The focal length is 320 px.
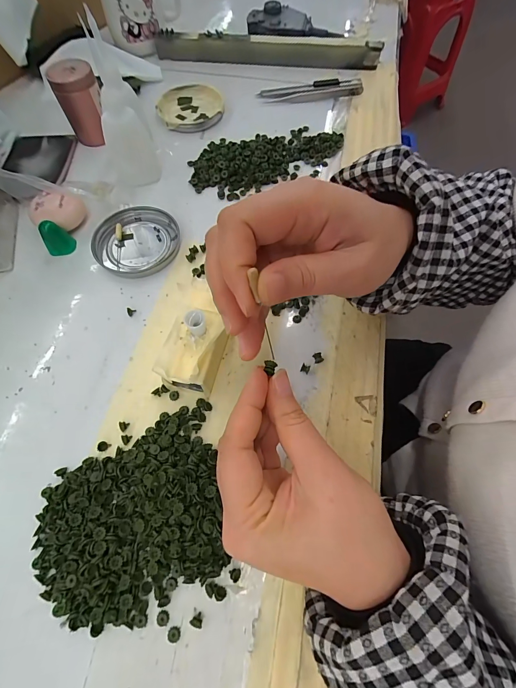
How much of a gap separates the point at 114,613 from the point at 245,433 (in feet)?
0.45

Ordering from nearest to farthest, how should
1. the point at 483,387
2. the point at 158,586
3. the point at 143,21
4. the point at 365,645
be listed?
1. the point at 365,645
2. the point at 158,586
3. the point at 483,387
4. the point at 143,21

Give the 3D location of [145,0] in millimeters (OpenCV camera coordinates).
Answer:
(-142, -435, 404)

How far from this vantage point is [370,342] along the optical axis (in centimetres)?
25.8

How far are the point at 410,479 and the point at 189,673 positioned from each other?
235 millimetres

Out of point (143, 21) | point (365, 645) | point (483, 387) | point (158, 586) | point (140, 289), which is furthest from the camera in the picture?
point (143, 21)

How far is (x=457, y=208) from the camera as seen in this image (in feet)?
0.73

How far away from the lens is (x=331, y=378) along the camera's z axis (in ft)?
0.81

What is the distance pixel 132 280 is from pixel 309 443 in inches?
8.53

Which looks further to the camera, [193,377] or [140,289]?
[140,289]

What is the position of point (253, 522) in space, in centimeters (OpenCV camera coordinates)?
(-0.2, 7.9, 14.2)

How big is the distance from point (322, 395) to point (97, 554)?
176 millimetres

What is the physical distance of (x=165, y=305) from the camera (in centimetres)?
27.8

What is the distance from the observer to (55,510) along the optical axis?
0.21 m

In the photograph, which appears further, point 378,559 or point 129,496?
point 129,496

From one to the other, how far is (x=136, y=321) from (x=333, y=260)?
0.18 m

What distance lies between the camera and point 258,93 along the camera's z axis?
40.7 cm

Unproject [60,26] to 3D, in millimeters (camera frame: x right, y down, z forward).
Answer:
(-277, -446, 449)

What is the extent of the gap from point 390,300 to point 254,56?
1.444 feet

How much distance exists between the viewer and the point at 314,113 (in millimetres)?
415

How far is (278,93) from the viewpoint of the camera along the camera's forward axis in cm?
40.5

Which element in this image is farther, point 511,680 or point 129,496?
point 129,496

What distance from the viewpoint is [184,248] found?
299 millimetres
